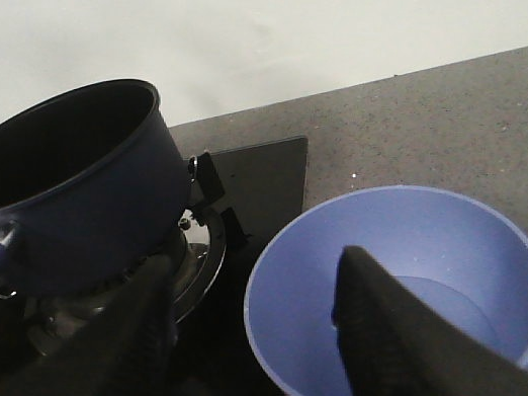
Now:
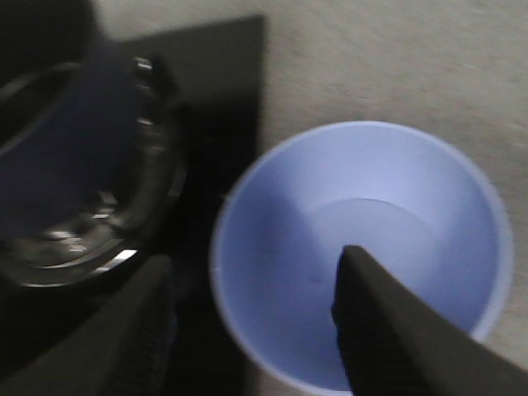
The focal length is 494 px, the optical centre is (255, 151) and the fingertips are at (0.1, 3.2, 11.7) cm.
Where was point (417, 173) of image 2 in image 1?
[451, 238]
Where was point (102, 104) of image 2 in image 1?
[155, 169]
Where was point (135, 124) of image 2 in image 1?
[181, 211]
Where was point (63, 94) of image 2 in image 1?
[124, 145]
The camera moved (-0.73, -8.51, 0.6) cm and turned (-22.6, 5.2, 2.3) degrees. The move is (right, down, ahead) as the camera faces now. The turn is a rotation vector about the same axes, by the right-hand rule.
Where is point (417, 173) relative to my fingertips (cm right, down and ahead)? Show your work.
Same point in image 1: (451, 238)
Lens distortion: small
Without the rotation = (451, 238) rotated by (22.6, -5.2, -2.3) degrees = (402, 34)
Shift in y = 34 − 173 = -139 px
Pixels from centre = 34 − 151 = -117 px
Depth = (focal length × move down − pixels from centre × move ahead) ÷ shift = (494 × (-8.51) − (-117) × 0.6) ÷ (-139) = (-4203.94 − (-70.2)) ÷ (-139) = -4133.74 ÷ (-139) = 29.7 cm
Right of the camera = (x − centre x) × depth ÷ focal length = (417 − 255) × 29.7 ÷ 494 = 9.7 cm
Down from the camera = (y − centre y) × depth ÷ focal length = (173 − 151) × 29.7 ÷ 494 = 1.3 cm
Offset = (right, down, depth) − fingertips = (9.7, 1.3, 29.7) − (0.1, 3.2, 11.7) = (9.6, -1.9, 18.0) cm
If I closed now, would that point be between the fingertips? no
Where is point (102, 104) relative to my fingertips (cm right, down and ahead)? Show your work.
Same point in image 1: (155, 169)
Lens distortion: small
Without the rotation = (155, 169) rotated by (22.6, -5.2, -2.3) degrees = (95, -30)
Shift in y = -30 − 104 = -134 px
Pixels from centre = -30 − 151 = -181 px
Depth = (focal length × move down − pixels from centre × move ahead) ÷ shift = (494 × (-8.51) − (-181) × 0.6) ÷ (-134) = (-4203.94 − (-108.6)) ÷ (-134) = -4095.34 ÷ (-134) = 30.6 cm
Right of the camera = (x − centre x) × depth ÷ focal length = (102 − 255) × 30.6 ÷ 494 = -9.5 cm
Down from the camera = (y − centre y) × depth ÷ focal length = (104 − 151) × 30.6 ÷ 494 = -2.9 cm
Offset = (right, down, depth) − fingertips = (-9.5, -2.9, 30.6) − (0.1, 3.2, 11.7) = (-9.6, -6.1, 18.9) cm
If I closed now, would that point be between the fingertips? no
